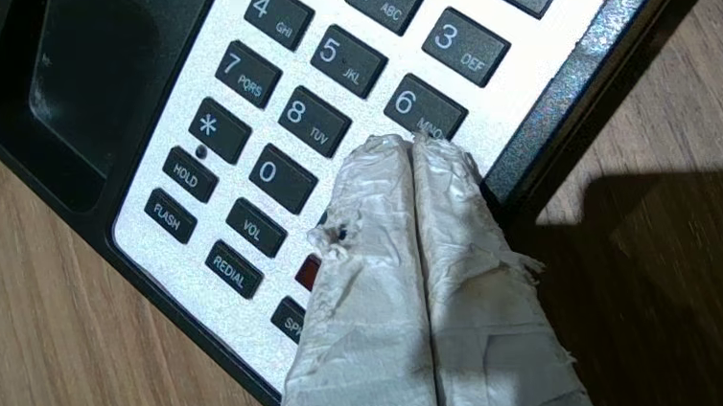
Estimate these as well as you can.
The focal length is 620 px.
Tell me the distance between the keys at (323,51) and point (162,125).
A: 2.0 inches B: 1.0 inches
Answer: A
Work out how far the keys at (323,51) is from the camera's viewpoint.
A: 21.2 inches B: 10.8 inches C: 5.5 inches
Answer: C
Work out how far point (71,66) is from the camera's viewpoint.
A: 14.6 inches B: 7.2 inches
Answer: B
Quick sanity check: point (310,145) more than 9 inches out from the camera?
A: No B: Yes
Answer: A
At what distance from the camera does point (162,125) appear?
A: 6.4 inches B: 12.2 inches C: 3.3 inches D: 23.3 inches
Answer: A
